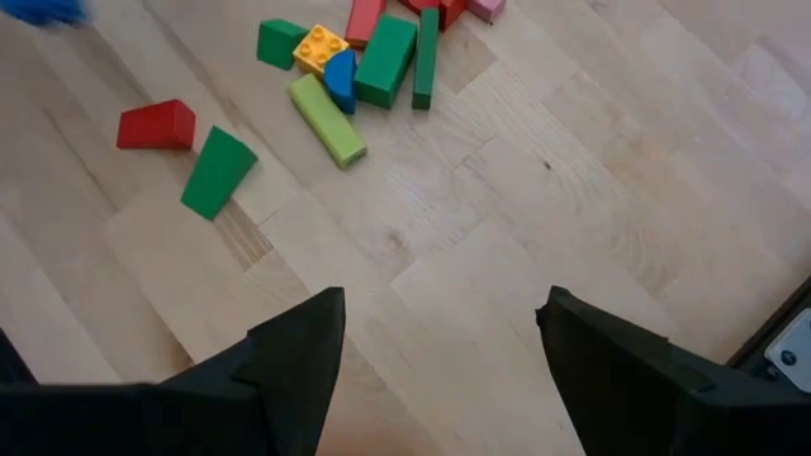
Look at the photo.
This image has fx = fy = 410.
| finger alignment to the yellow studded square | Left: 78 mm; up: 81 mm. |
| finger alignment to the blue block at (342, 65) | Left: 60 mm; up: 65 mm. |
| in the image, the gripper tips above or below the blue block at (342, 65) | Below. |
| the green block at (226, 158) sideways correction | Left: 147 mm. |
